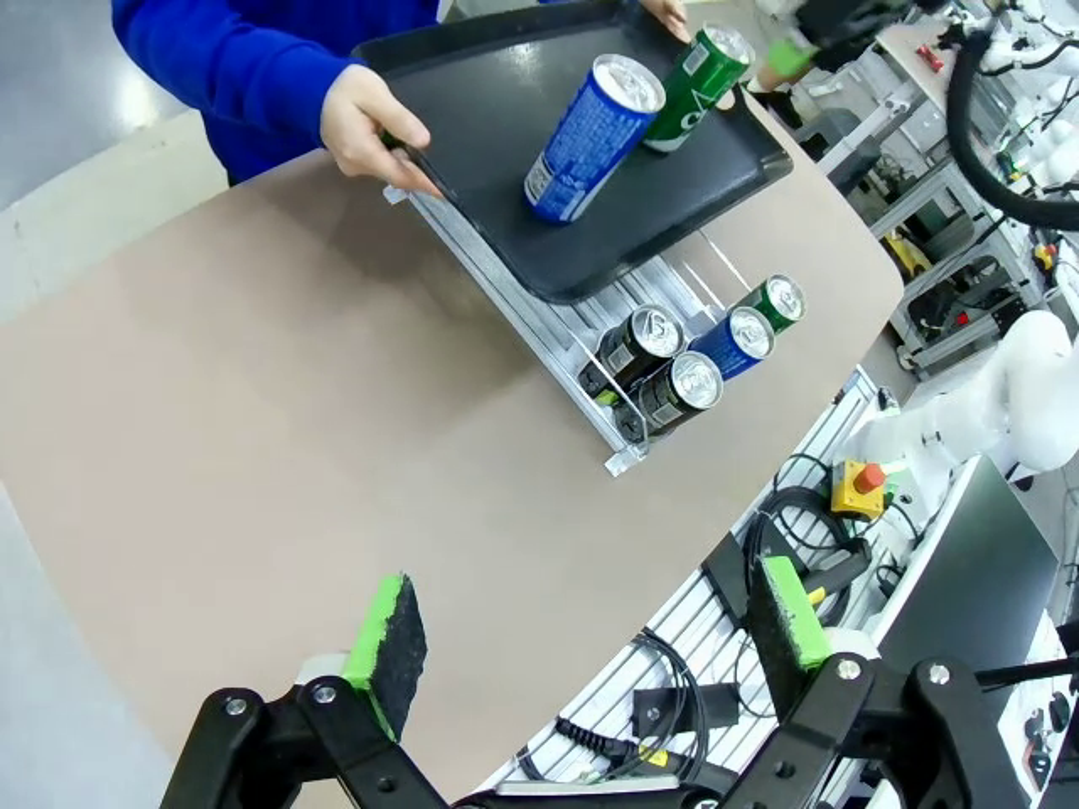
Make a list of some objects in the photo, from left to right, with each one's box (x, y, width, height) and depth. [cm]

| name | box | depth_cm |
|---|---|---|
| metal can rack | [386, 189, 339, 288] | 61.1 |
| blue soda can | [524, 54, 142, 168] | 37.1 |
| green soda can | [644, 24, 110, 129] | 44.9 |
| blue soda can | [690, 307, 86, 72] | 51.9 |
| green soda can | [737, 275, 69, 59] | 55.3 |

